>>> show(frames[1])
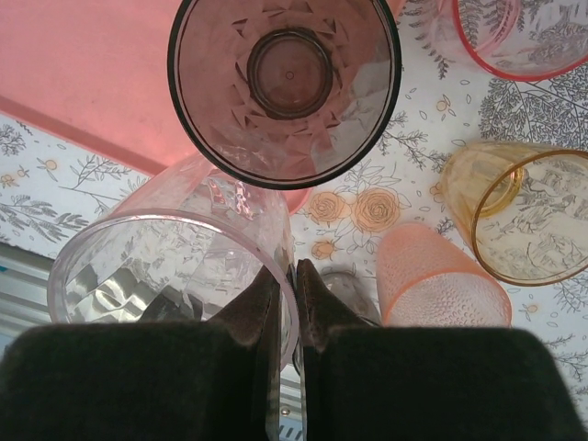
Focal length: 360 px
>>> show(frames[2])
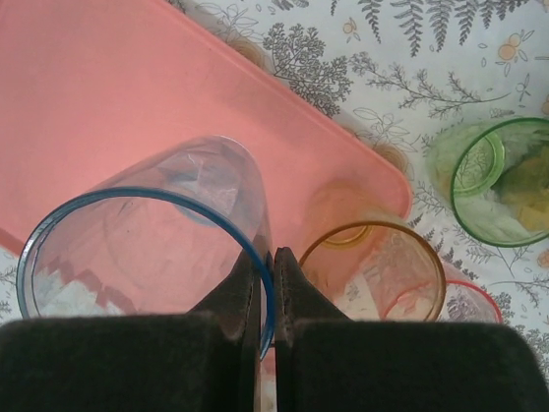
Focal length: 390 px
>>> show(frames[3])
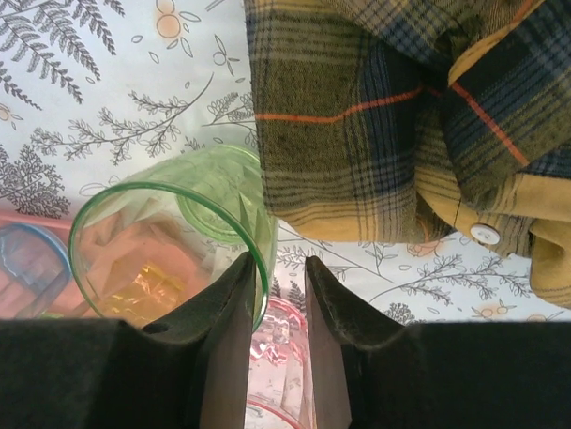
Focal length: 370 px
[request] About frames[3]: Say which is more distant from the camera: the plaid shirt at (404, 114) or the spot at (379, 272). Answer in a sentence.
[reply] That would be the spot at (379, 272).
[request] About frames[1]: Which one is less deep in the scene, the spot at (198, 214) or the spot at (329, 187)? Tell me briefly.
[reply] Going with the spot at (198, 214).
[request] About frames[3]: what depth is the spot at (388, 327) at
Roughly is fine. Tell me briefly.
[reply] Roughly 8 centimetres.
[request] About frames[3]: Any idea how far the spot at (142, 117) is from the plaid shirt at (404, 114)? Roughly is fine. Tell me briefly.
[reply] Close to 15 centimetres.
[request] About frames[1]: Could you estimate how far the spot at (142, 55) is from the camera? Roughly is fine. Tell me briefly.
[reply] Around 25 centimetres.
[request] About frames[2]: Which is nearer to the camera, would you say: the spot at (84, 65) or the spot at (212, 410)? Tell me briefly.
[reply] Closer: the spot at (212, 410)
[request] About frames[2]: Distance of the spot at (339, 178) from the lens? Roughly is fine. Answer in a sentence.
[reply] I'd estimate 33 centimetres.
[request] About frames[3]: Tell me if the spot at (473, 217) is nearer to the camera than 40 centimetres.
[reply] Yes.
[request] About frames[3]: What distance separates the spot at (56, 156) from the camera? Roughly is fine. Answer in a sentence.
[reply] The camera is 23 centimetres from the spot at (56, 156).
